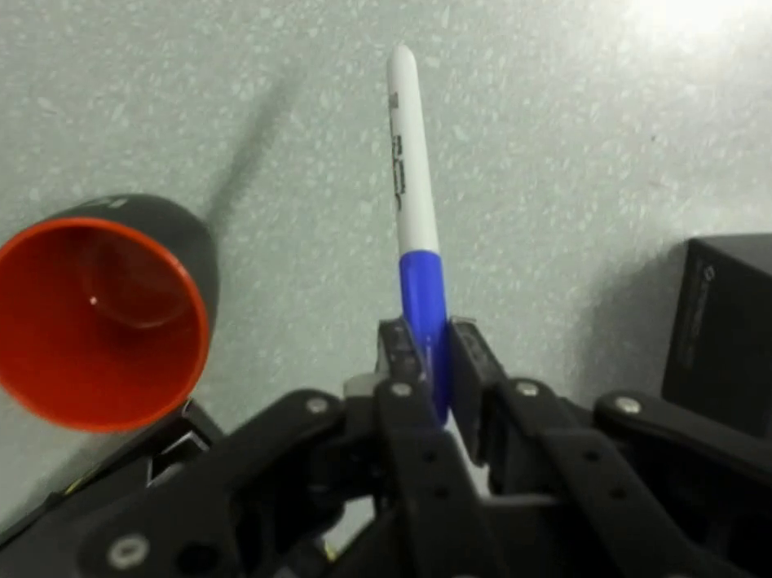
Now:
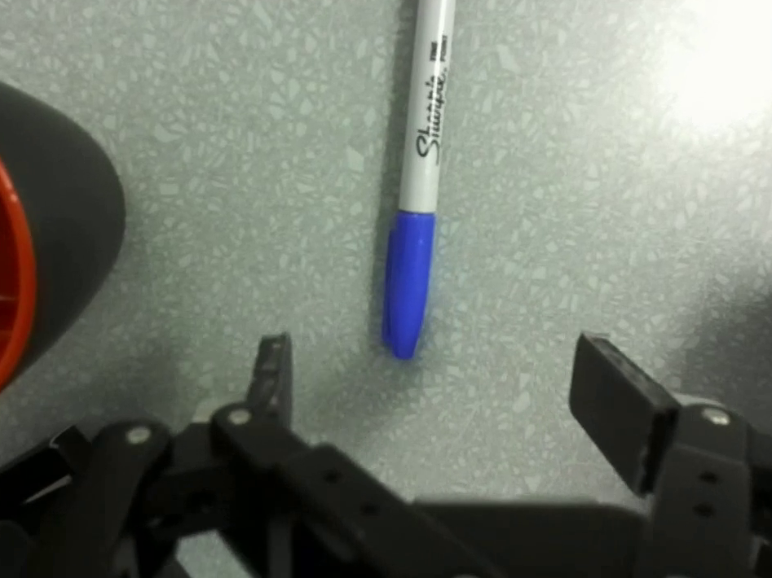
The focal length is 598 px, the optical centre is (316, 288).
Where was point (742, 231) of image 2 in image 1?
[623, 228]
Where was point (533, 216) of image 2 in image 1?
[486, 232]
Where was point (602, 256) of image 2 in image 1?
[534, 252]
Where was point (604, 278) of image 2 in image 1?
[536, 267]
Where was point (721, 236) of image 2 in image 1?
[609, 232]
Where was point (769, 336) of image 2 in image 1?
[647, 292]
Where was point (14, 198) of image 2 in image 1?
[197, 289]
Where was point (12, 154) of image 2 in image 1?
[188, 262]
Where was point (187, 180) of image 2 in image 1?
[255, 232]
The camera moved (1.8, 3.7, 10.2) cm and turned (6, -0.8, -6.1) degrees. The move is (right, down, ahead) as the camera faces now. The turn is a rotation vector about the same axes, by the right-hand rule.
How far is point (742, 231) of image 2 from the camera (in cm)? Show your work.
Match in image 1: (623, 228)
Lens distortion: small
Without the rotation = (623, 228) rotated by (-6, 0.8, 6.1) degrees = (634, 324)
Parallax in x = 634 - 742 = -108 px
Pixels from centre = 634 - 316 = 318 px
Depth = (focal length × move right - pixels from centre × move ahead) / parallax = (598 × 1.8 - 318 × 10.2) / (-108) = (1076.4 - 3243.6) / (-108) = -2167.2 / (-108) = 20.1 cm
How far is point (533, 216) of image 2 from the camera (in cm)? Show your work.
Match in image 1: (486, 232)
Lens distortion: small
Without the rotation = (486, 232) rotated by (-6, 0.8, 6.1) degrees = (496, 313)
Parallax in y = 313 - 216 = 97 px
Pixels from centre = 313 - 288 = 25 px
Depth = (focal length × move down - pixels from centre × move ahead) / parallax = (598 × 3.7 - 25 × 10.2) / 97 = (2212.6 - 255) / 97 = 1957.6 / 97 = 20.2 cm
